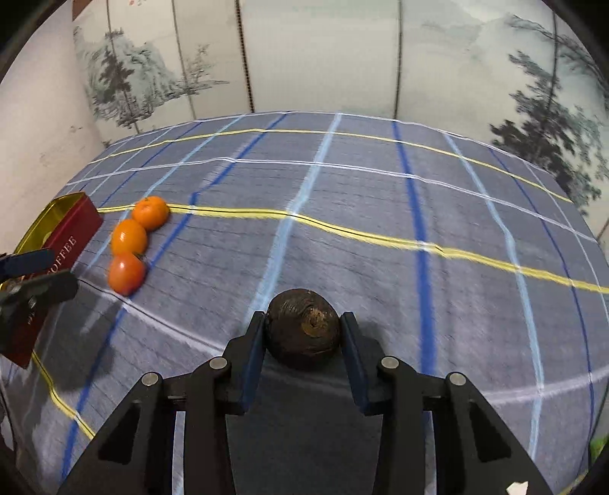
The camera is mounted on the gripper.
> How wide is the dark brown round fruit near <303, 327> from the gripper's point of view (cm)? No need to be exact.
3 cm
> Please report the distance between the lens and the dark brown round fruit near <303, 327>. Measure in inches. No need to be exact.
4 in
